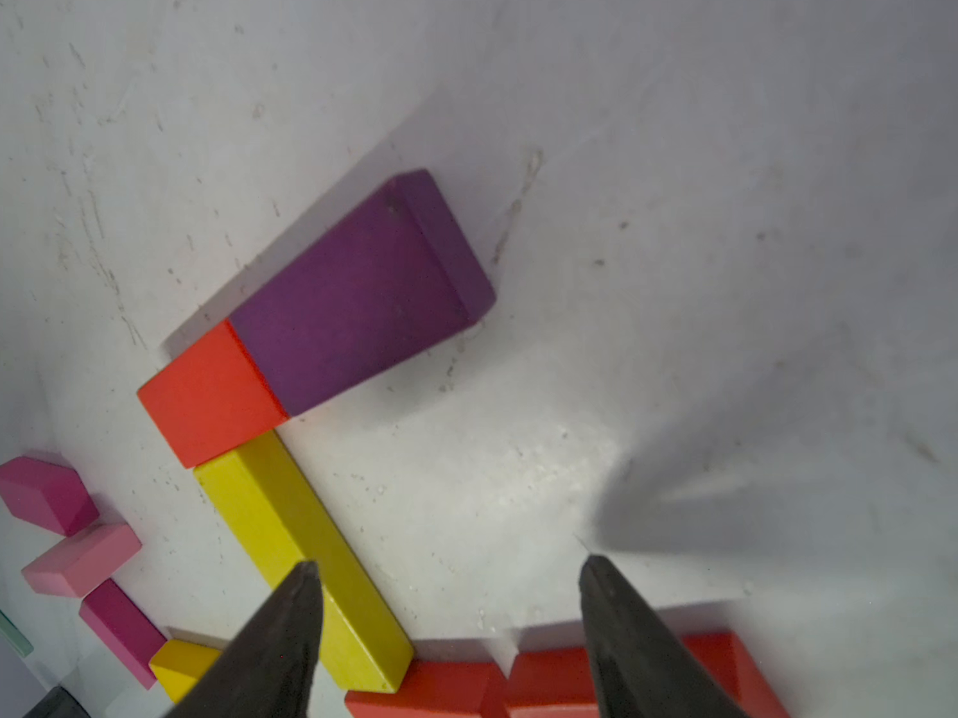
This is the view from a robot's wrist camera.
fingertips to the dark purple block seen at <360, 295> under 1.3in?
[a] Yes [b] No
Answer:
[b] No
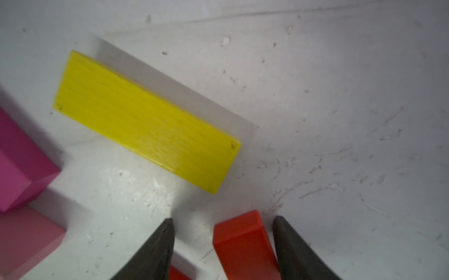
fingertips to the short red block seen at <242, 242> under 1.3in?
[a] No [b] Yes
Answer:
[b] Yes
